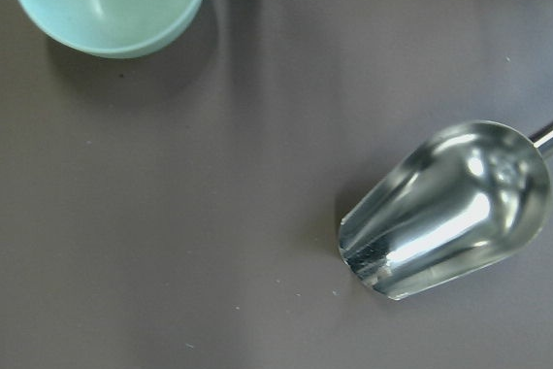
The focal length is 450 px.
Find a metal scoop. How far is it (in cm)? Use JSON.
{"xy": [467, 200], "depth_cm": 31.7}
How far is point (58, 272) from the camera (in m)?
0.348
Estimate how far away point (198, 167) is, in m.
0.348
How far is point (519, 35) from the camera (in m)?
0.346
